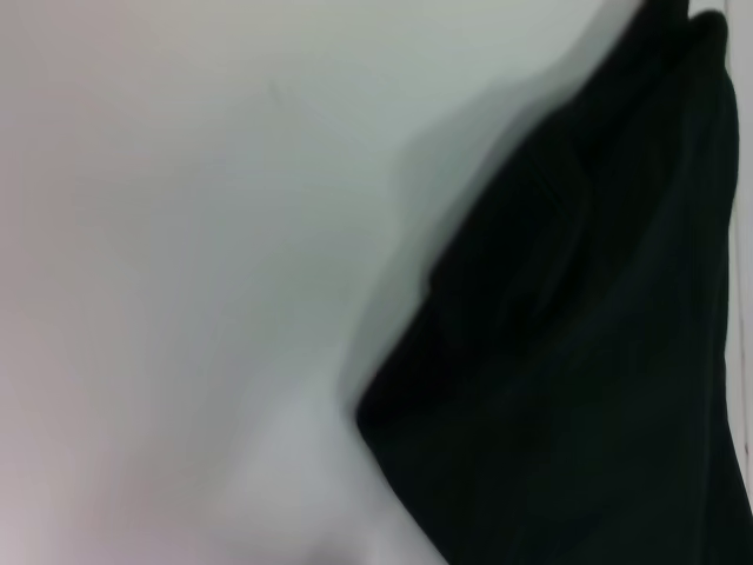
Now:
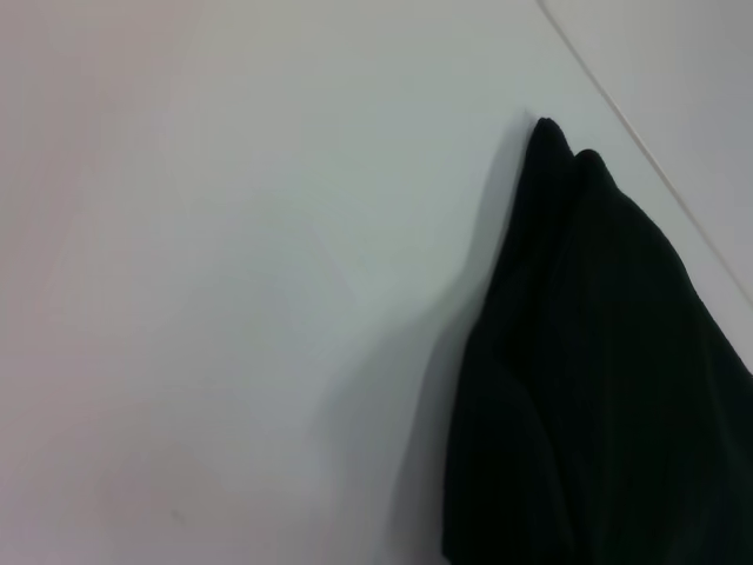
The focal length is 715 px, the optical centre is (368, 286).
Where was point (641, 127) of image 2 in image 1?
[735, 45]
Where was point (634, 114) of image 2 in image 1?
[736, 28]
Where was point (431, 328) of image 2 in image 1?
[524, 92]
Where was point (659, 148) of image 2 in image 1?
[738, 75]
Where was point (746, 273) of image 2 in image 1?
[743, 237]
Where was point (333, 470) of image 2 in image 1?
[404, 160]
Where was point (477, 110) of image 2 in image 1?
out of view
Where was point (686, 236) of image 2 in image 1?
hidden
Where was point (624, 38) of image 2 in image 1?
out of view
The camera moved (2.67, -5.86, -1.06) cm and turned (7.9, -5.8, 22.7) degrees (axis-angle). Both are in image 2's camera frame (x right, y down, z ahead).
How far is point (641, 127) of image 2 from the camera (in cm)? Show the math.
In image 1: (735, 45)
Lens distortion: small
Without the rotation = (735, 45) rotated by (-7.9, 5.8, -22.7) degrees = (703, 4)
Disparity in y = 4 − 127 = -123 px
Pixels from centre = 4 − 286 = -282 px
Depth = (focal length × move down − pixels from centre × move ahead) / disparity = (715 × (-5.86) − (-282) × (-1.06)) / (-123) = (-4189.9 − 298.92) / (-123) = -4488.82 / (-123) = 36.5 cm
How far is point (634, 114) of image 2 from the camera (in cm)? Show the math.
In image 1: (736, 28)
Lens distortion: small
Without the rotation = (736, 28) rotated by (-7.9, 5.8, -22.7) degrees = (696, -11)
Disparity in y = -11 − 114 = -125 px
Pixels from centre = -11 − 286 = -297 px
Depth = (focal length × move down − pixels from centre × move ahead) / disparity = (715 × (-5.86) − (-297) × (-1.06)) / (-125) = (-4189.9 − 314.82) / (-125) = -4504.72 / (-125) = 36.0 cm
